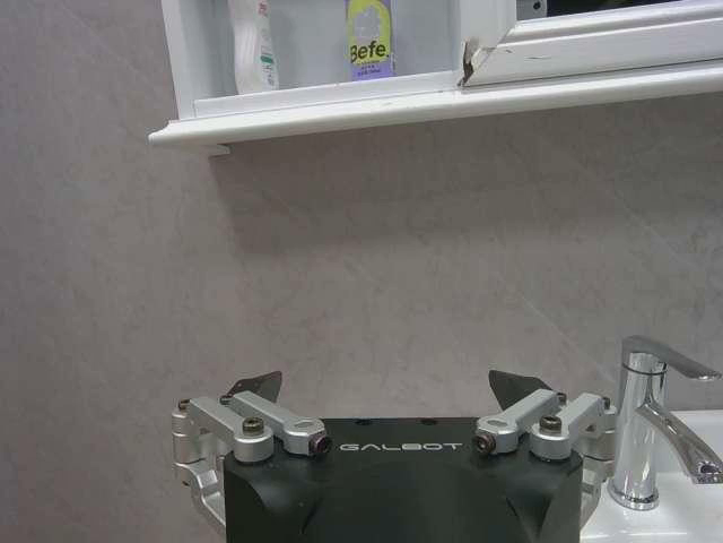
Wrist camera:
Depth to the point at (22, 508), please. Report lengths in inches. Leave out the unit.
25.3
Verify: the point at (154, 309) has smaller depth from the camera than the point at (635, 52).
no
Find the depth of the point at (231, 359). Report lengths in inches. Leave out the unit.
22.6
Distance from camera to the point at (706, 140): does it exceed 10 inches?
yes
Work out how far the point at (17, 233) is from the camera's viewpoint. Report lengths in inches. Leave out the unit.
22.0
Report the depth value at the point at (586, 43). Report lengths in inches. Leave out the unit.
14.6
